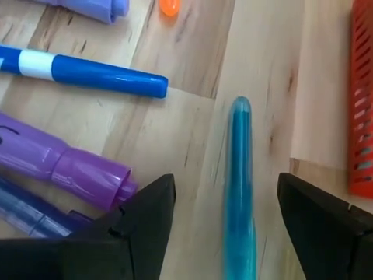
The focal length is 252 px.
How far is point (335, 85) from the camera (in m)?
0.14
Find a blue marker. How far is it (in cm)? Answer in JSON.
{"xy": [69, 69], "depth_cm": 9.4}
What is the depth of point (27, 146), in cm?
8.0
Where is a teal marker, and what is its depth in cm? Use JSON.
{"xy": [241, 187], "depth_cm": 10.0}
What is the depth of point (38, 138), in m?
0.08
